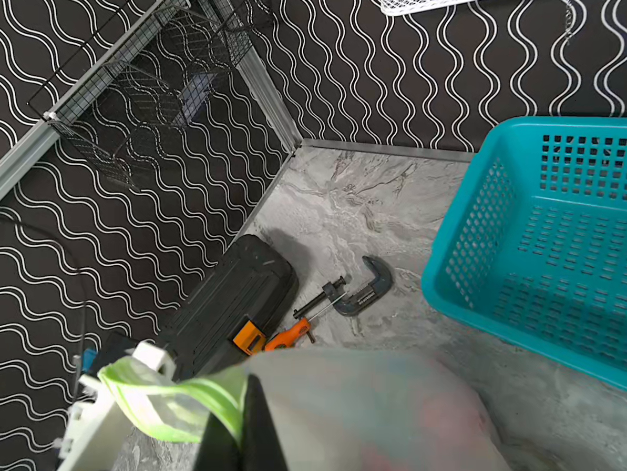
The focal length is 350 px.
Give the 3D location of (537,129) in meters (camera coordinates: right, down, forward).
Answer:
(0.268, -0.124, 0.487)

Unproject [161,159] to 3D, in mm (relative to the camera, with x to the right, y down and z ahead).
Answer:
(-292, -136, 625)

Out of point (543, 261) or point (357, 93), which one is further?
point (357, 93)

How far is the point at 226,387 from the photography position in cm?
8.9

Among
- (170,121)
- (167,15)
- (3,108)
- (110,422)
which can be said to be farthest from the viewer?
(170,121)

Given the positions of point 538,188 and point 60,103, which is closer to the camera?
point 60,103

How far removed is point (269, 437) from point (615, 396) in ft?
1.505

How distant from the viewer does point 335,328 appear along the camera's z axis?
0.551 meters

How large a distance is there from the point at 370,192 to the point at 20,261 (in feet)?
1.944

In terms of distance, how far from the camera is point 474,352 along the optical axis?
1.567ft

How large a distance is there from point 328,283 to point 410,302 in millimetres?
119

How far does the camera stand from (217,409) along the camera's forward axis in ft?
0.265

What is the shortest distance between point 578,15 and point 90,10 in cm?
64.5

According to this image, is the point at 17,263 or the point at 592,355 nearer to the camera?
the point at 592,355

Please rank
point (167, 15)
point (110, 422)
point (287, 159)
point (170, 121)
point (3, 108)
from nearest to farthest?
point (110, 422) → point (3, 108) → point (167, 15) → point (170, 121) → point (287, 159)

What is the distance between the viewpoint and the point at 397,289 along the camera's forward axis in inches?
21.74

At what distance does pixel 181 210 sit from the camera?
686 mm

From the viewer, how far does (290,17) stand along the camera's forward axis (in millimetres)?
607

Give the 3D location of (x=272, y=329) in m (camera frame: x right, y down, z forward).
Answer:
(-0.070, 0.137, 0.574)

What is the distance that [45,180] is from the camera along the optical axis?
0.474 metres

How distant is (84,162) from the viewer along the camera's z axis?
514 mm

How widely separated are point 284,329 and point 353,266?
0.477 feet
